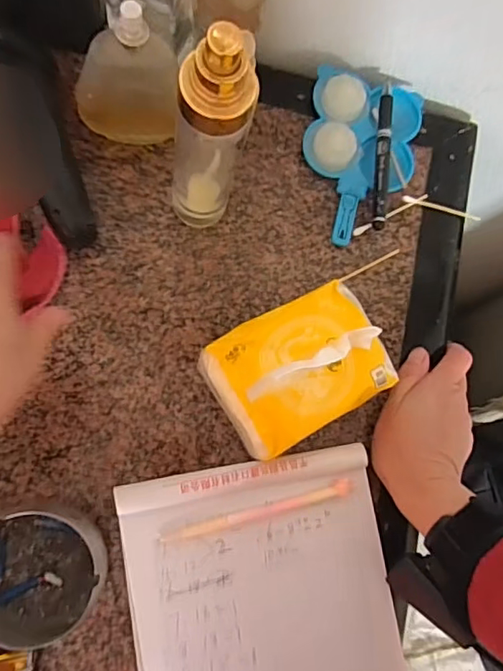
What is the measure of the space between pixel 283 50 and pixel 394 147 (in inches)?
4.94

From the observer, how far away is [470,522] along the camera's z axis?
33.8cm

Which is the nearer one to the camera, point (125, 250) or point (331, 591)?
point (331, 591)

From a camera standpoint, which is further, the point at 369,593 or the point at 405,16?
the point at 405,16

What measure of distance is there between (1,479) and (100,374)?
0.102 m

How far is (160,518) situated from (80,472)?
0.222 feet

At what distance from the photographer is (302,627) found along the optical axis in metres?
0.375

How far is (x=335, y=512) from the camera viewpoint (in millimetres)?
399

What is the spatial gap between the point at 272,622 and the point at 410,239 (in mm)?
323

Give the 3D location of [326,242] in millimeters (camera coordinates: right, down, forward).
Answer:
(60, -73, 452)

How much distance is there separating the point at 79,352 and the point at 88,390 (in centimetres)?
2.9

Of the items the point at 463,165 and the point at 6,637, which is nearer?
the point at 6,637

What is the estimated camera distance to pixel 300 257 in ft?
1.464

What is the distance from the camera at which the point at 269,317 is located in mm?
385

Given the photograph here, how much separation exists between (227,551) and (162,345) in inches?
6.35

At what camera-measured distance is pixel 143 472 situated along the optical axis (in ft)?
1.284

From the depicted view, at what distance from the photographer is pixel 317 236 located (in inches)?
17.79

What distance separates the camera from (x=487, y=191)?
0.611 m

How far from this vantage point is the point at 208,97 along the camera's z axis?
0.983ft

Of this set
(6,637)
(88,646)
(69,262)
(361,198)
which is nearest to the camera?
(6,637)

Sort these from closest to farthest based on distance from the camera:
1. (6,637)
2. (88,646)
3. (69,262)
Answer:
(6,637)
(88,646)
(69,262)

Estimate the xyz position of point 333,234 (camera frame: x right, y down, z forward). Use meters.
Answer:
(0.066, -0.080, 0.452)

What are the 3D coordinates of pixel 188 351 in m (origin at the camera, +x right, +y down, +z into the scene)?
(-0.049, 0.014, 0.416)
